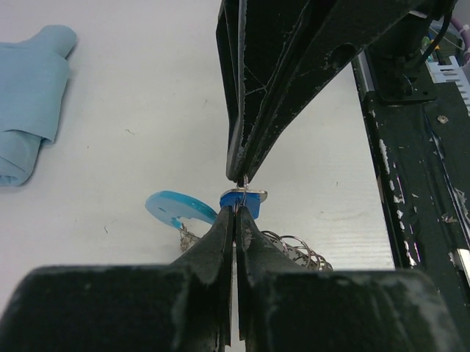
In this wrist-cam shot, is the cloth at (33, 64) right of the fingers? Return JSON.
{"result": false}
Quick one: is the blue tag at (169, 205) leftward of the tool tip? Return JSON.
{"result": true}
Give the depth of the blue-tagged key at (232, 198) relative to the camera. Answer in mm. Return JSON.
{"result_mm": 150}
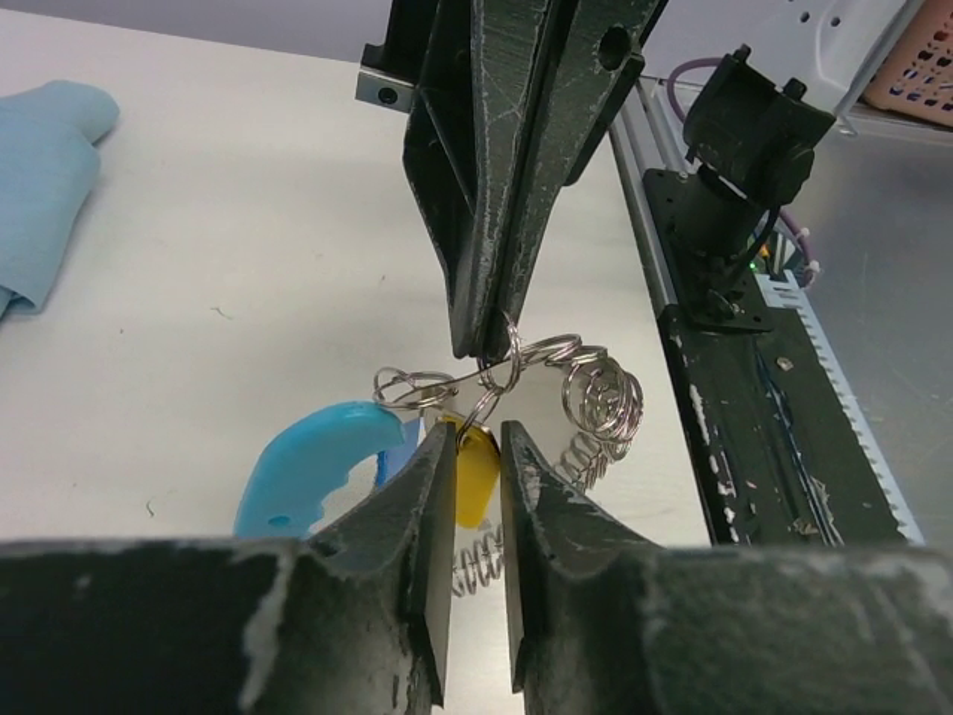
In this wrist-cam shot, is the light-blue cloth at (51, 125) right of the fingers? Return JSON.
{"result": false}
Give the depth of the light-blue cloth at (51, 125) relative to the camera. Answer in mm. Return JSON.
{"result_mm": 389}
